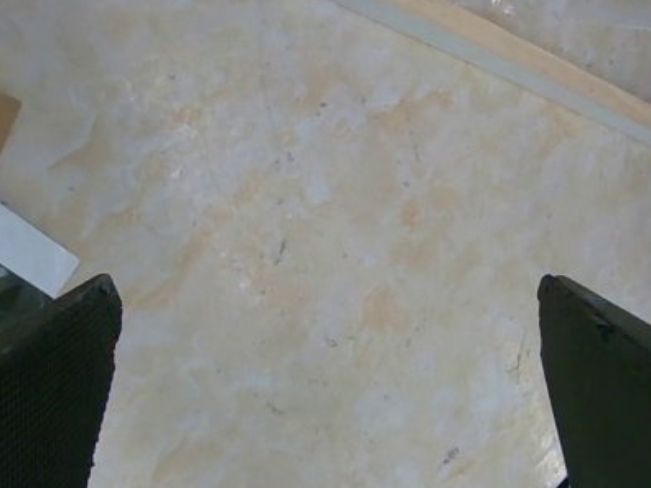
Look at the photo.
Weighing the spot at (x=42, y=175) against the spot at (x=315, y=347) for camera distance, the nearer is the spot at (x=42, y=175).
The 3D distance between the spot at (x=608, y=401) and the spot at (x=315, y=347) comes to 0.22 metres.
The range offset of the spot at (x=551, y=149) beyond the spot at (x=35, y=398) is 0.29 metres.
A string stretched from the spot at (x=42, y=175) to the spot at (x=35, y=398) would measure 0.16 metres.
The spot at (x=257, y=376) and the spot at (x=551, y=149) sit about 0.21 metres from each other.
